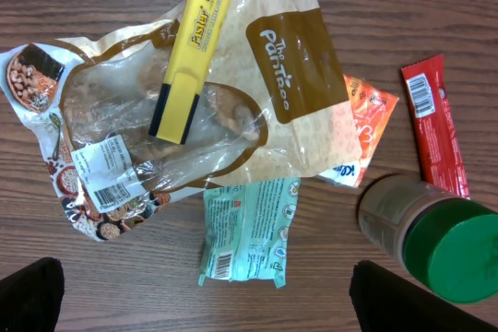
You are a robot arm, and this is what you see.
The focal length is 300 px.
how much do we shift the wrist sideways to center the fingers on the red packet at [443, 166]
Report lengths in cm.
Answer:
Right by 19.5cm.
how much do we shift the wrist sideways to center the fingers on the orange packet at [373, 101]
Report lengths in cm.
Answer:
Right by 11.8cm.
how far do the fingers have to go forward to get to the orange packet at [373, 101]
Report lengths in cm.
Answer:
Roughly 14.5cm.
wrist cam says up or down from the tool axis for the orange packet at [373, 101]?
Answer:
Up.
How deep is the red packet at [443, 166] relative to the fingertips, in the gripper's pointing direction, in cm?
Answer:
Roughly 15.5cm.
